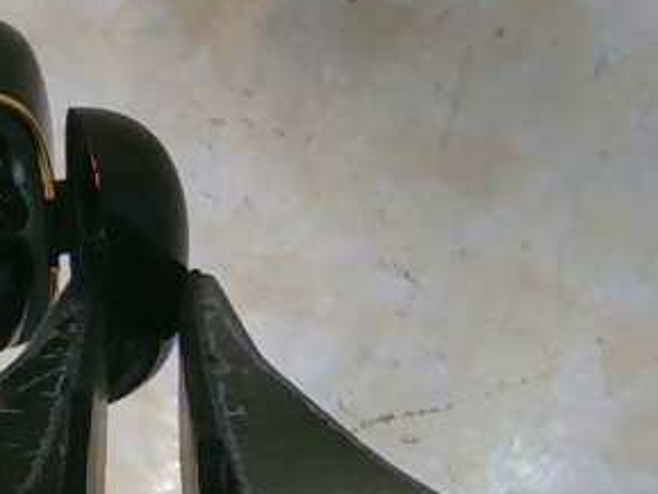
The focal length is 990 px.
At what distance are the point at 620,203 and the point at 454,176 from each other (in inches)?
1.28

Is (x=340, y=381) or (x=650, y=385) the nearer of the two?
(x=650, y=385)

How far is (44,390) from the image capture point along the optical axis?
0.312 feet

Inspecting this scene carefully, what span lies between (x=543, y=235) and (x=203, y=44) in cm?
8.2

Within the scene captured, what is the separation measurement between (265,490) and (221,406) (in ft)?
0.067

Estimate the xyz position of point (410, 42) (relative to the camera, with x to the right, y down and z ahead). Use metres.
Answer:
(0.016, -0.041, 0.200)

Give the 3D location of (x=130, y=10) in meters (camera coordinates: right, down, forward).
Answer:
(-0.044, -0.052, 0.211)

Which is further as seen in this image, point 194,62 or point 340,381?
point 340,381

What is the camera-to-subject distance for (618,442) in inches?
9.28

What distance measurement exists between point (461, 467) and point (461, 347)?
35 mm

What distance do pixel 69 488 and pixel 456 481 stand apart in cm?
19.1

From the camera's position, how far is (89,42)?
0.218 meters

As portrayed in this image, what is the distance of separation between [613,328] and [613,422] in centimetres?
2.4

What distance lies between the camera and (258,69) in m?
0.211

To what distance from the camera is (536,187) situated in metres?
0.209

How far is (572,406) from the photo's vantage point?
0.234 meters

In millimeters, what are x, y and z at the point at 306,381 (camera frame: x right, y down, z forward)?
(-7, 33, 251)

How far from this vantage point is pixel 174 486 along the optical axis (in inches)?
11.16

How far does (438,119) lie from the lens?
0.207m

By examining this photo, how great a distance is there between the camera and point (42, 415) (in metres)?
0.089
